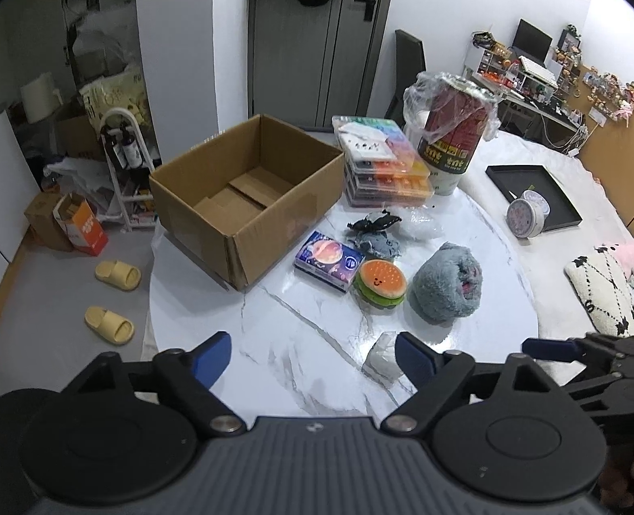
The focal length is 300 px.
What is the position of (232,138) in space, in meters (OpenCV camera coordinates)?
(-0.118, -0.169, 0.389)

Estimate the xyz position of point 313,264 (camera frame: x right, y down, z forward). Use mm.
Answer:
(-4, 8, 349)

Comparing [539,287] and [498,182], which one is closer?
[539,287]

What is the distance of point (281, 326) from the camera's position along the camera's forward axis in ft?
1.04

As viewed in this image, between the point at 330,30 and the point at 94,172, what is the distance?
4.823 feet

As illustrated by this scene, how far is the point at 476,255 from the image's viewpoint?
424 millimetres

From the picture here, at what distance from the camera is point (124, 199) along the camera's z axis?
1.08m

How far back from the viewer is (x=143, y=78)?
2.400 feet

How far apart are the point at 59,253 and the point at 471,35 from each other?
8.821 ft

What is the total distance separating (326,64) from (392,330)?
177.0 centimetres

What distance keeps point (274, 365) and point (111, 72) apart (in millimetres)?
2106

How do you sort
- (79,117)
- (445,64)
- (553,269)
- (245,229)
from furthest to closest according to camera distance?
1. (445,64)
2. (79,117)
3. (553,269)
4. (245,229)

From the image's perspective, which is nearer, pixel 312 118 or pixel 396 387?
pixel 396 387

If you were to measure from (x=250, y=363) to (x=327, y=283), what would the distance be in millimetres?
132

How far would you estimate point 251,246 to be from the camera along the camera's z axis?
29.2 centimetres

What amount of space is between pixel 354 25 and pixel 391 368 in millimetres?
1828

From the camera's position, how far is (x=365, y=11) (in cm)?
127.6

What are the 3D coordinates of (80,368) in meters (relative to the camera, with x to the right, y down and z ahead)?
(-0.909, 0.418, 0.823)

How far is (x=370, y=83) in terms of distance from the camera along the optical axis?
1.67 metres

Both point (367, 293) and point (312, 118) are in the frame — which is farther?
point (312, 118)

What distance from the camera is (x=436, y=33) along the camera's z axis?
4.467ft

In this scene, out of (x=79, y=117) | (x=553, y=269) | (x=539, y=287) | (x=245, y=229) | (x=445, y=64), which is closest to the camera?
(x=245, y=229)

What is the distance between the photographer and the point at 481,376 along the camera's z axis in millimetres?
81
